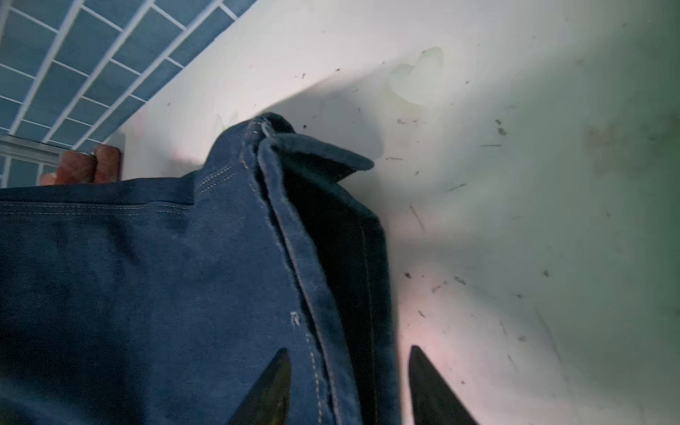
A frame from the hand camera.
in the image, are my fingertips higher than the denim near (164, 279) no
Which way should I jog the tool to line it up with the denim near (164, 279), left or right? left
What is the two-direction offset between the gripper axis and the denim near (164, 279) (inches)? left: 5.8, then down: 1.7
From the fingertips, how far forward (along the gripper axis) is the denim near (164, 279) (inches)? 3.8
